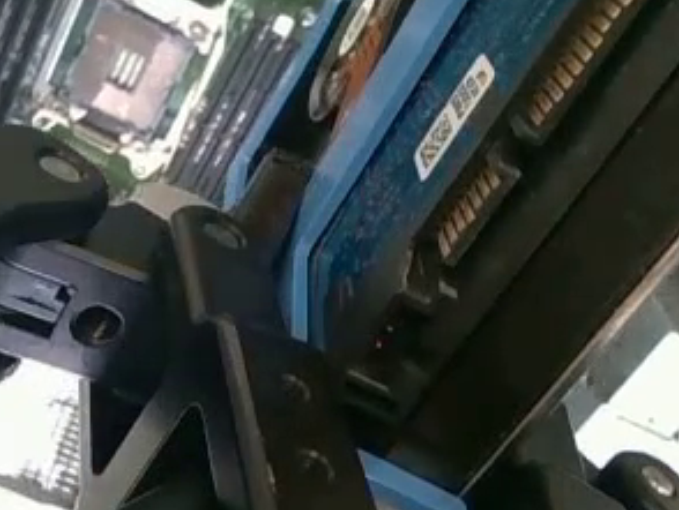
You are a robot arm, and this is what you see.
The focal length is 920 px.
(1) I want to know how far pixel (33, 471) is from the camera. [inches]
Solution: Maybe 24.0 inches.
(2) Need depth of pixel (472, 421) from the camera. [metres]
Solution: It's roughly 0.107 metres from the lens.
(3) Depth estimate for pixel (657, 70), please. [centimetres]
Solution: Somewhere near 9.0 centimetres.
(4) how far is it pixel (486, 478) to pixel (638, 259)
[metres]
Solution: 0.034 metres or so.
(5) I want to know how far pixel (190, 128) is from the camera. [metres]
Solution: The camera is 0.481 metres from pixel (190, 128).
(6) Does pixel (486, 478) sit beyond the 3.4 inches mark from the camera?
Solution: Yes.
